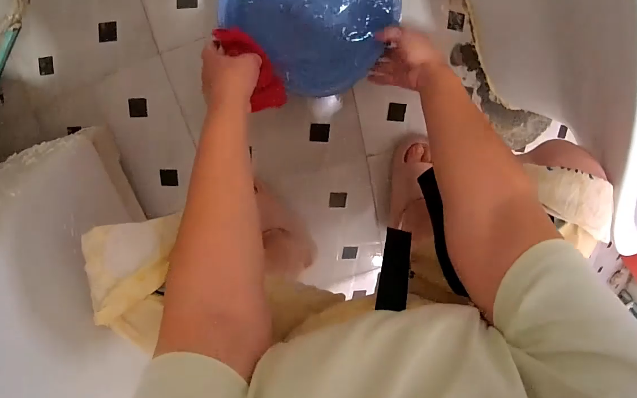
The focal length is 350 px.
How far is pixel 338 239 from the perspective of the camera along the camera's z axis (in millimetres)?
760

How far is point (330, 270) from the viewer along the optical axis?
792mm

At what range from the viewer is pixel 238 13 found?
1.405ft

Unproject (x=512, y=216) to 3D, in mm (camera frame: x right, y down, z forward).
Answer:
(168, 17, 268)

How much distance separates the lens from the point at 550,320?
0.561 feet

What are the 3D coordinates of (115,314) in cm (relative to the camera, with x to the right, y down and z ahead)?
(-18.7, 11.2, 27.3)

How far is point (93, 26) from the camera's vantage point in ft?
1.483

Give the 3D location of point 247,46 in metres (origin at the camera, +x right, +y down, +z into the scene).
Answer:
(-0.083, -0.181, 0.379)

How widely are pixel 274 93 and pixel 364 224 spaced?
0.404m

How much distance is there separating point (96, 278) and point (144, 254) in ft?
0.188

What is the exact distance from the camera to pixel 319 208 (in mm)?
705

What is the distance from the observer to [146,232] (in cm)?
29.7

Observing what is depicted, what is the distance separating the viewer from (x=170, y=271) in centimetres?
27.6

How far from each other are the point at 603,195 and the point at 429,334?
23.2 cm

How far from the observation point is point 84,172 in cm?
39.3
